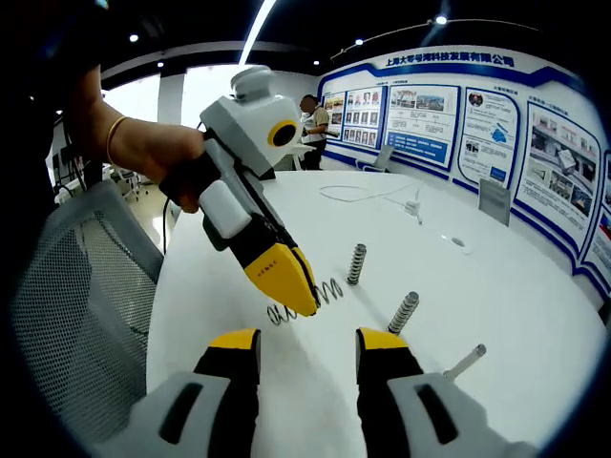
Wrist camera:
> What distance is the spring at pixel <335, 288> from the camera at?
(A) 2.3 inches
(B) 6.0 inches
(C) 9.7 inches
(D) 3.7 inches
C
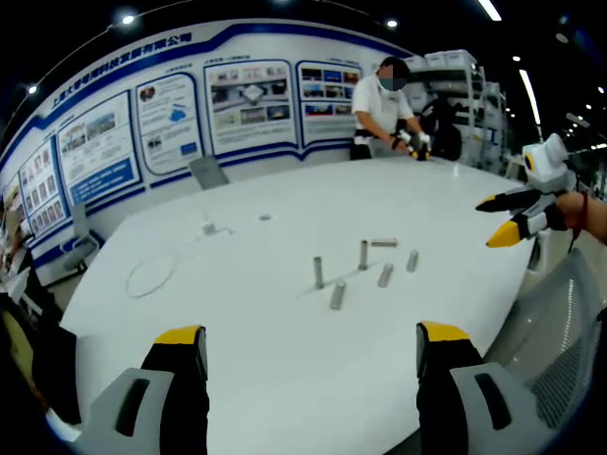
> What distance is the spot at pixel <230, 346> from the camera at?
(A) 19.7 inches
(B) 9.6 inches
B
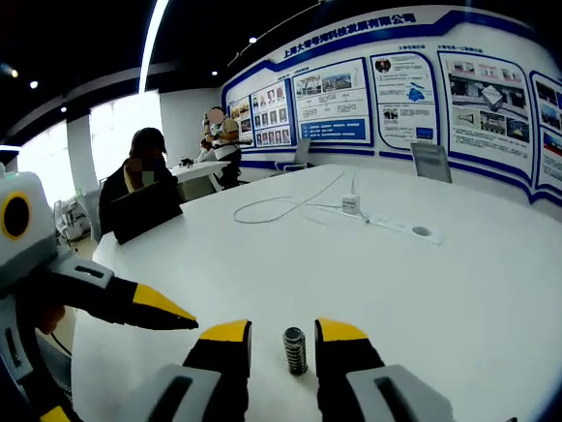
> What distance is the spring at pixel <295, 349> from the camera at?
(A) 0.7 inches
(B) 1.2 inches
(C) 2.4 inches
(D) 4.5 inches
D
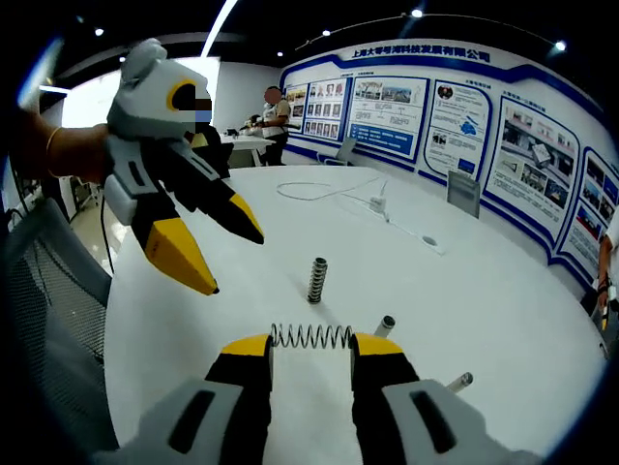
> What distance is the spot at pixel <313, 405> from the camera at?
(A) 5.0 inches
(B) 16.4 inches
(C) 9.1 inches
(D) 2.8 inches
A
